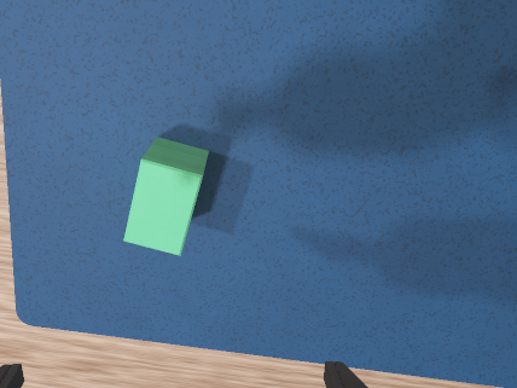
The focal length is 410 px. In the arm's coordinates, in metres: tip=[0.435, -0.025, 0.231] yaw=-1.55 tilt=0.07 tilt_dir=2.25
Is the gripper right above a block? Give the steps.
Block: pixel (166, 194)
Spot straight below the gripper: (209, 180)
Error right in the image: about -0.017 m
Error up in the image: about 0.007 m, ignoring height (the point only appears below the landing spot because of the viewpoint)
Image right, in the arm's axes = (cos(yaw), sin(yaw)) = (cos(-1.55), sin(-1.55)) = (0.021, -1.000)
Image up, in the arm's axes = (-sin(yaw), cos(yaw)) = (1.000, 0.021)
Move = error right * image right + error up * image up = -0.017 * (0.021, -1.000) + 0.007 * (1.000, 0.021) = (0.007, 0.017) m
Goal = tip + move = (0.435, -0.025) + (0.007, 0.017) = (0.442, -0.008) m
Distance to move = sqrt(0.007^2 + 0.017^2) = 0.018 m
Lined up (within 0.02 m)? 0.018 < 0.02, so yes
